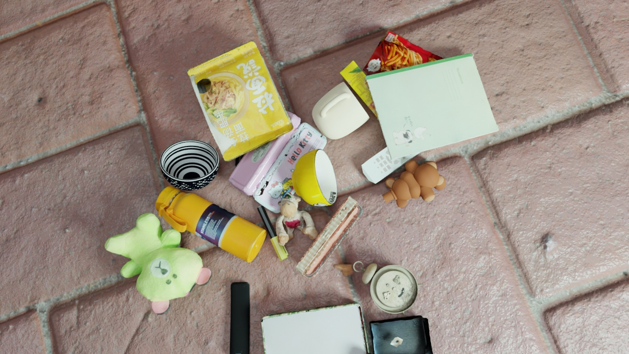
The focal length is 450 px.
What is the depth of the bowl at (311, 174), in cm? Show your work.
Edges: (315, 149), (315, 205)
Physical span ~ 11.6 cm
Apparent span = 205 - 149 = 56 px
Distance from the camera = focal length * physical span / apparent span = 450 * 11.6 / 56 = 93.2 cm
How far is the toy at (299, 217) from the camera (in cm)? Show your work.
Edges: (285, 196), (285, 244)
Physical span ~ 9.9 cm
Apparent span = 244 - 196 = 48 px
Distance from the camera = focal length * physical span / apparent span = 450 * 9.9 / 48 = 92.8 cm
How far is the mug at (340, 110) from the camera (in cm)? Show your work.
Edges: (318, 129), (358, 99)
Physical span ~ 10.3 cm
Apparent span = sqrt((358 - 318)**2 + (129 - 99)**2) = 50 px
Distance from the camera = focal length * physical span / apparent span = 450 * 10.3 / 50 = 92.7 cm
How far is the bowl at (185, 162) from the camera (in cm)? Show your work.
Edges: (159, 164), (219, 164)
Physical span ~ 12.8 cm
Apparent span = 219 - 159 = 60 px
Distance from the camera = focal length * physical span / apparent span = 450 * 12.8 / 60 = 96.0 cm
